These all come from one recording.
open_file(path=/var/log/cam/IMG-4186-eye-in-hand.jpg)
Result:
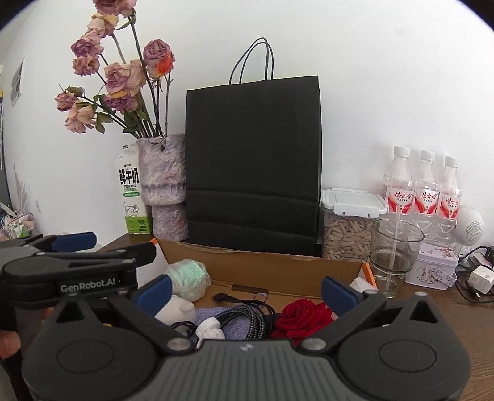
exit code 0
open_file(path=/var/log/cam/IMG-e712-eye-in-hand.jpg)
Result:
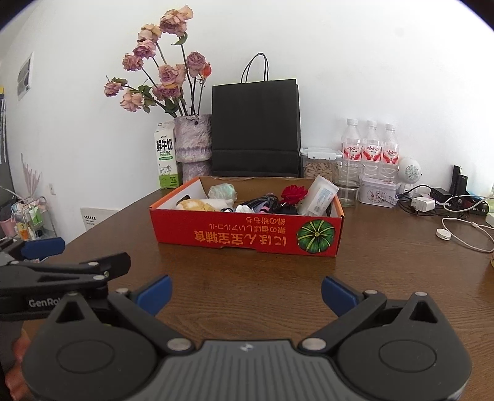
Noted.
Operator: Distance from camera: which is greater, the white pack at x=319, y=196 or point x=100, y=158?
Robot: Point x=100, y=158.
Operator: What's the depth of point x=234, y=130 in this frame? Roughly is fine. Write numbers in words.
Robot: Sixty-two centimetres.
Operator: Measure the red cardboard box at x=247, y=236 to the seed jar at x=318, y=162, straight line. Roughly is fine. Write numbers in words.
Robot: Thirty-four centimetres.
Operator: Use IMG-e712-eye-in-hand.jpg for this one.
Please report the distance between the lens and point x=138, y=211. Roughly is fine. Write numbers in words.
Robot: Fifty-eight centimetres.
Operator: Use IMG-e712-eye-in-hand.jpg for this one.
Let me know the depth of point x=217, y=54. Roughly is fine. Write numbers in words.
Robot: Sixty-two centimetres.
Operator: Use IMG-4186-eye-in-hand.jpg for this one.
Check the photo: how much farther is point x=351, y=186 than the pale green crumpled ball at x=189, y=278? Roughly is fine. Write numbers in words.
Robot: Fourteen centimetres.
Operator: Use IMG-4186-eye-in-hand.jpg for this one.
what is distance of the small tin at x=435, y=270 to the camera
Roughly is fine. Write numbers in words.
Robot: Twenty-nine centimetres.
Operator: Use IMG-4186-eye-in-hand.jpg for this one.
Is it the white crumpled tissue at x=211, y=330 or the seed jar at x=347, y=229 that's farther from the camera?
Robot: The seed jar.
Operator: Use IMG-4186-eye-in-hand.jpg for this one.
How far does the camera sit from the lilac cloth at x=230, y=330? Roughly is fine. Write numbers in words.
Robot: Twenty-four centimetres.
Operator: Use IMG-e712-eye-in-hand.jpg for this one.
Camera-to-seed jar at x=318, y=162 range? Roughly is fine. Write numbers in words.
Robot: Fifty-nine centimetres.
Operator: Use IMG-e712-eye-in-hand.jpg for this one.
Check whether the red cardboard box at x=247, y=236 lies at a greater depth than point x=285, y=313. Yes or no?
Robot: Yes.
